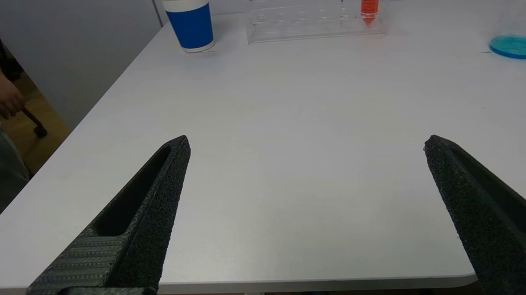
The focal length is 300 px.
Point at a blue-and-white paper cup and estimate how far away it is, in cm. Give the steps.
Location: (187, 7)
Edge pixels: (170, 22), (210, 17)
Span in the image = √((210 − 170)² + (22 − 17)²) = 40 px
Real span ≈ 6.6 cm
Depth = focal length × real span / span in the image = 300 × 6.6 / 40 = 49.5 cm
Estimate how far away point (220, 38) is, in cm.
57.0
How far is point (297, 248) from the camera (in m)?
0.232
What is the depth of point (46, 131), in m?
1.794
